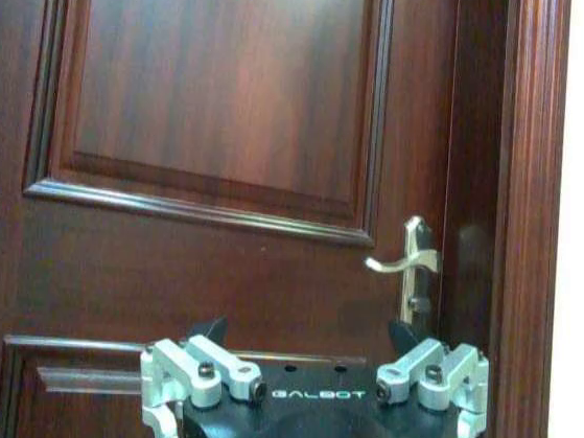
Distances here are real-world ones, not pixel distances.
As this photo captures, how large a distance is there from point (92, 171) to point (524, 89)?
1.798ft

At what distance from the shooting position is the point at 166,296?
0.423 m

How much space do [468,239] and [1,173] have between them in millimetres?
588

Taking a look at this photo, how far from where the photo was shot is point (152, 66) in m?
0.427

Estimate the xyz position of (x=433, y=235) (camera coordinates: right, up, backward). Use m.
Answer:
(0.215, -0.019, -0.515)

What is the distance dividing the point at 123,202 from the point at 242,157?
0.153 m

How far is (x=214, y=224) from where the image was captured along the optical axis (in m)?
0.438

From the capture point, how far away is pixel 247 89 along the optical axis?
17.91 inches

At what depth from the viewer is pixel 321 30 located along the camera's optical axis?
48.3 cm

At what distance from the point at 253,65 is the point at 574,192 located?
45.8cm

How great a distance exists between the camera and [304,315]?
18.34 inches

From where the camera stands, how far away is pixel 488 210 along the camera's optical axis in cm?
44.8

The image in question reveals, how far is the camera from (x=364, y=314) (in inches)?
19.16

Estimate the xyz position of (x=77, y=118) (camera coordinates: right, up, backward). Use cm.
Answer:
(-25.9, 9.1, -40.4)

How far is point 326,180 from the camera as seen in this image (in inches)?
18.86

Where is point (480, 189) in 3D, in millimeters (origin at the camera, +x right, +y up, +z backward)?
(258, 30, -463)

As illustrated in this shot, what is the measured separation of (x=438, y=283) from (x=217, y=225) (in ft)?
1.079

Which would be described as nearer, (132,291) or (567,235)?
(132,291)

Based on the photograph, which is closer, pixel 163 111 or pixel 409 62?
pixel 163 111

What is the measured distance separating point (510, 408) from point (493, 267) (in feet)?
0.418

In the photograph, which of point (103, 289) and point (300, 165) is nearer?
point (103, 289)
